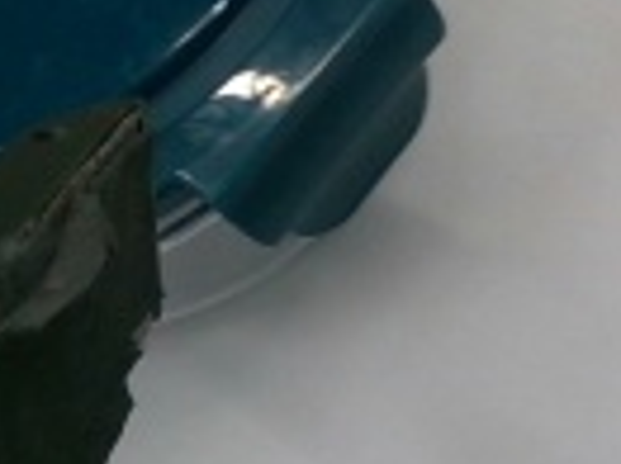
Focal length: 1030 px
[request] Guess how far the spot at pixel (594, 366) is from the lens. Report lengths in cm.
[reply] 19.5
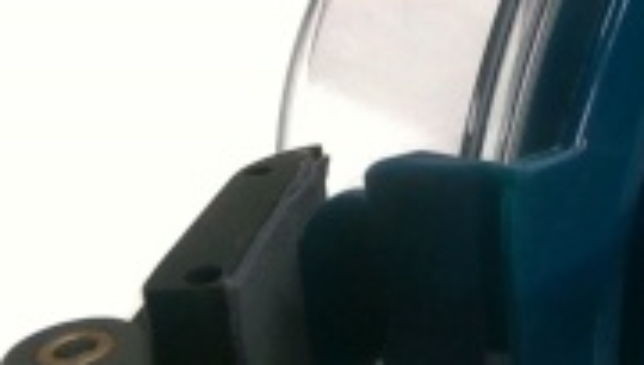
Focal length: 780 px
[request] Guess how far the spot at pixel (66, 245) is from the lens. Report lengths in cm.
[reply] 37.8
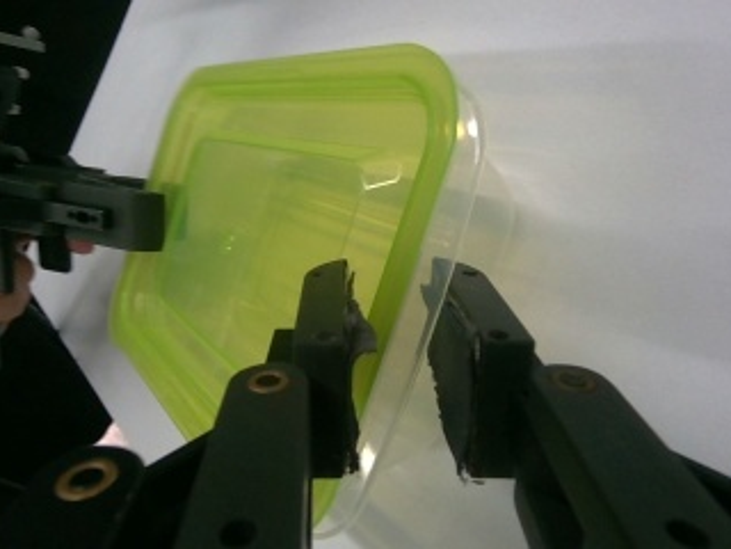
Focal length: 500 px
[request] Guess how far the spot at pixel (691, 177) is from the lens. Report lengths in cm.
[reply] 12.2
